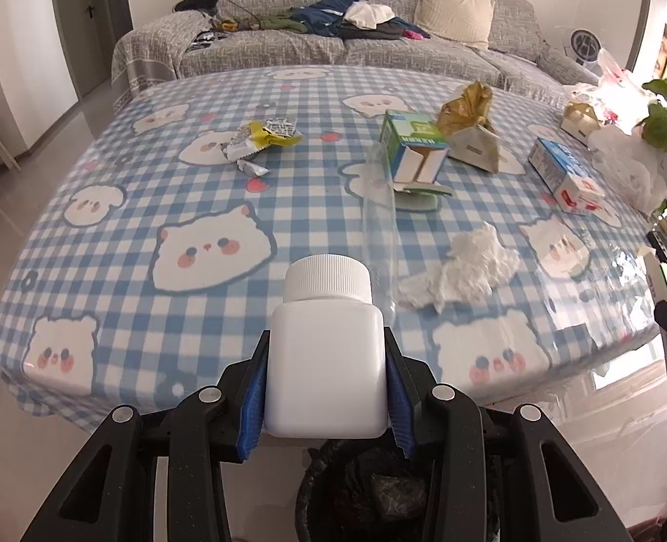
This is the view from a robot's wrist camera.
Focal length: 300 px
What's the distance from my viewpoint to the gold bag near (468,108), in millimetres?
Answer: 358 mm.
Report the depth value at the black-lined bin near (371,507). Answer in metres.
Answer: 0.430 m.
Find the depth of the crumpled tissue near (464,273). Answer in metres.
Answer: 0.194 m.
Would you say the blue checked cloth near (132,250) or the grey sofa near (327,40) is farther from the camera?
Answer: The grey sofa.
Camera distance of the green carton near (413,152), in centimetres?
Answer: 25.0 cm.
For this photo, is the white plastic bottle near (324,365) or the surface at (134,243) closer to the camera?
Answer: The white plastic bottle near (324,365).
